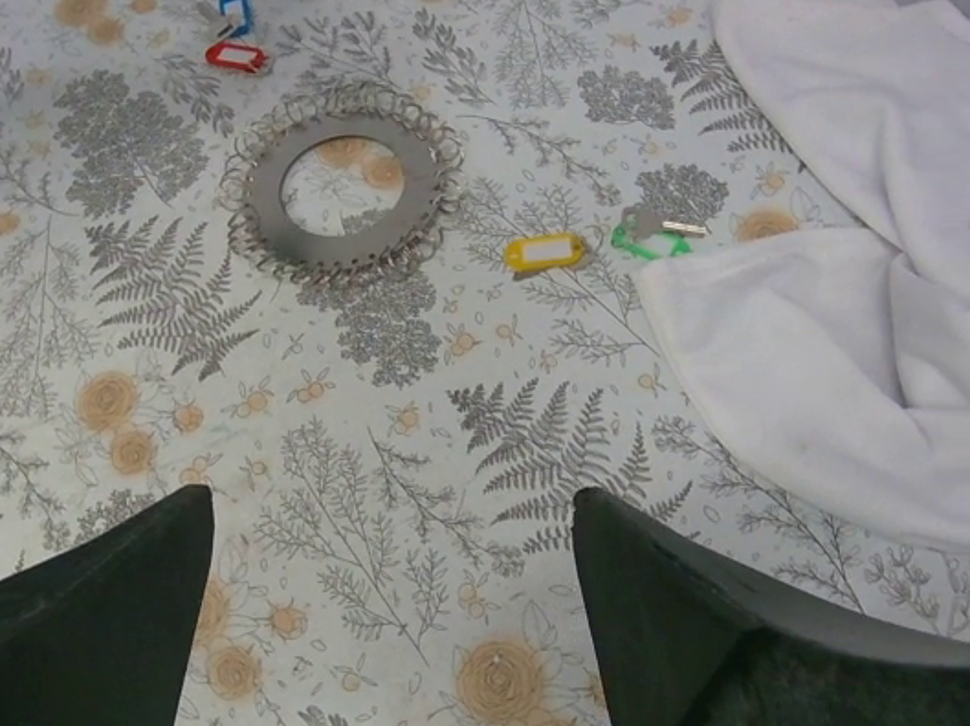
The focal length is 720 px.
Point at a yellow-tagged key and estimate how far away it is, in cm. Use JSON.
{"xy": [562, 250], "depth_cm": 45.0}
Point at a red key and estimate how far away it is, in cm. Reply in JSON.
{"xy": [228, 54], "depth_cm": 54.7}
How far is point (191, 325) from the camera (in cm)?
46.6
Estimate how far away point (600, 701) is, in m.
0.36
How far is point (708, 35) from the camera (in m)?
0.51
